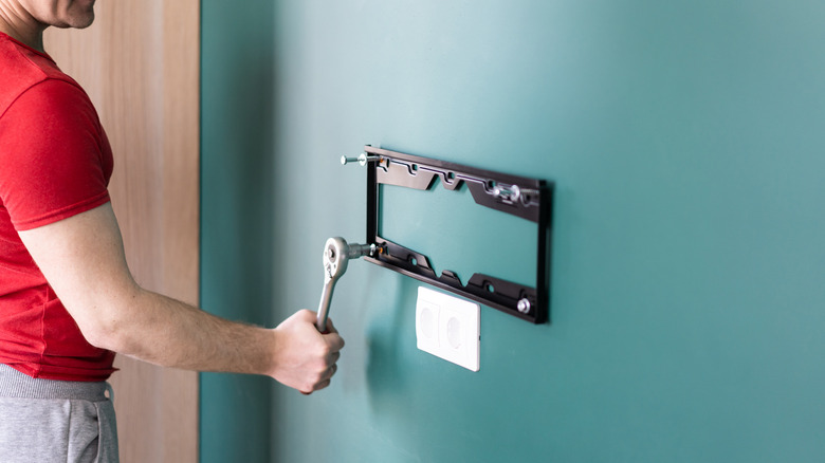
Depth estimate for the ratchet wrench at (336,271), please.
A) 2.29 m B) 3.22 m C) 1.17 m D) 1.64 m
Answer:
D
